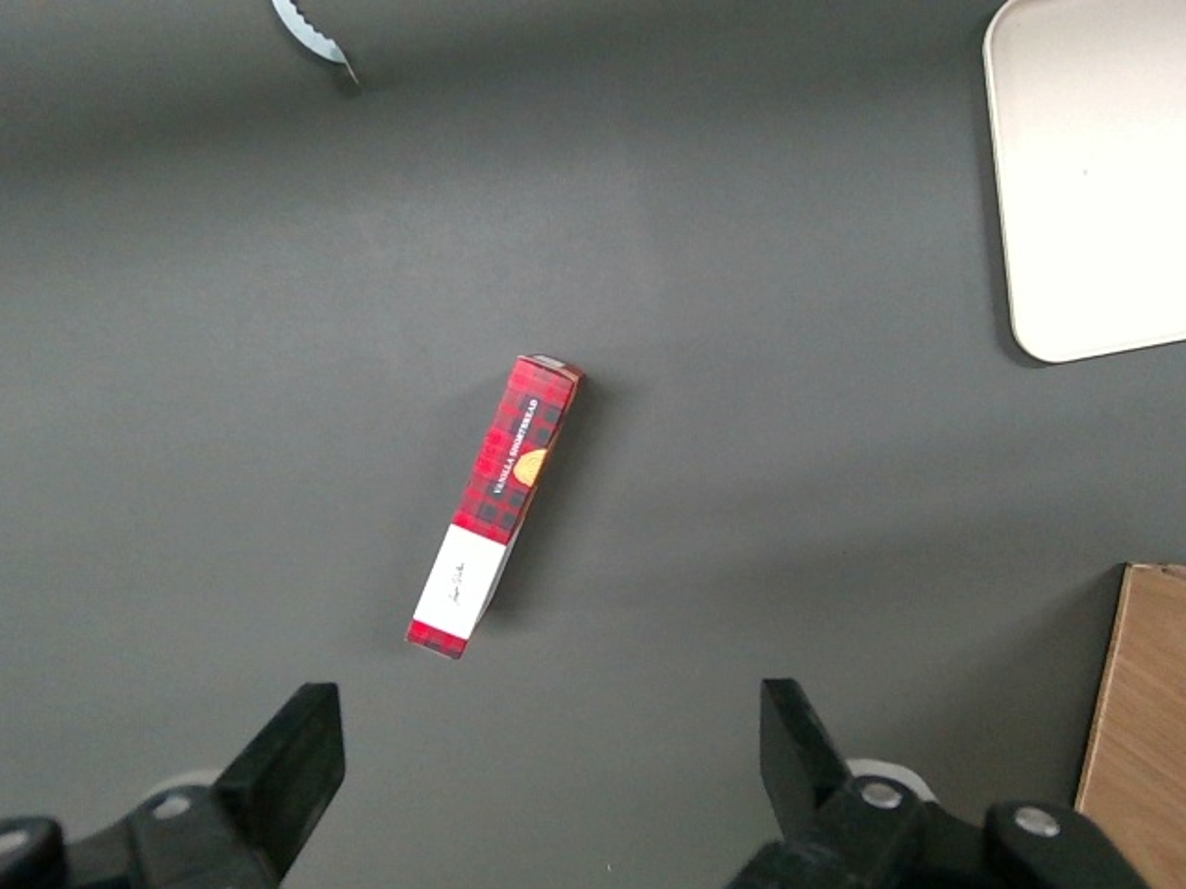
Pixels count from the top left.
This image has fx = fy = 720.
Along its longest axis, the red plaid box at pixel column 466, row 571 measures 22.1 cm.
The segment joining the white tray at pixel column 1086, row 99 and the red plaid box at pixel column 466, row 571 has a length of 56.3 cm.
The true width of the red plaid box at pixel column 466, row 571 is 4.3 cm.
